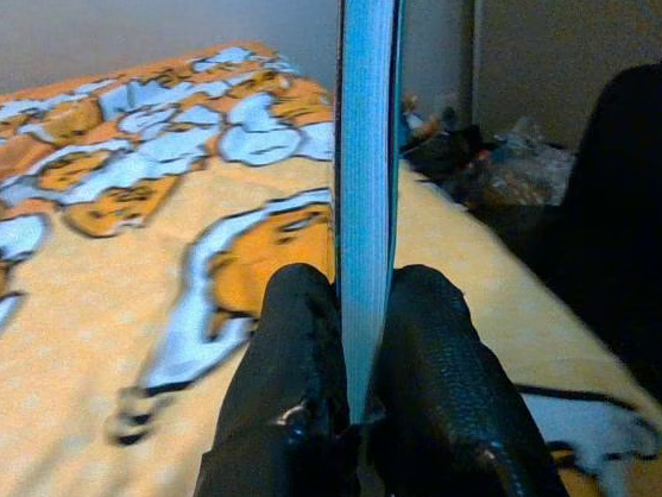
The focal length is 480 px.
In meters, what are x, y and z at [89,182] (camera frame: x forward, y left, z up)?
(0.578, 0.293, 0.080)

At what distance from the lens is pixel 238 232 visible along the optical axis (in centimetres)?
41.4

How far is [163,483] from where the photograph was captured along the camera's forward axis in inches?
10.43

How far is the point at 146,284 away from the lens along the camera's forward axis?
37.7cm

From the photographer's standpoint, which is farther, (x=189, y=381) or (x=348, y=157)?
(x=189, y=381)

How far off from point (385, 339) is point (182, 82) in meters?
1.011

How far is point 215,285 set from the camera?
0.361m

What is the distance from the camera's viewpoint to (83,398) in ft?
0.989

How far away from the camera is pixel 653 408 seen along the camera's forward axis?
328 mm

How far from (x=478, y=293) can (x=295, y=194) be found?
0.650 feet

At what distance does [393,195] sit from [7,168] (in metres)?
0.789

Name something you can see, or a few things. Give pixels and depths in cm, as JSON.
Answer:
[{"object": "thin book", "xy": [367, 138], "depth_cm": 7.3}]

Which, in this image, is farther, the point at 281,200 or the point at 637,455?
the point at 281,200

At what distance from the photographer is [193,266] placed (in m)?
0.384

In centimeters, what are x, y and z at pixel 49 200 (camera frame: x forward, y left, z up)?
(55.6, 33.0, 5.6)

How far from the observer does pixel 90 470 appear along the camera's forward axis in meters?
0.271

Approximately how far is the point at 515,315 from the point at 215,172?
34.8 cm

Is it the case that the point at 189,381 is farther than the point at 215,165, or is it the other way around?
the point at 215,165
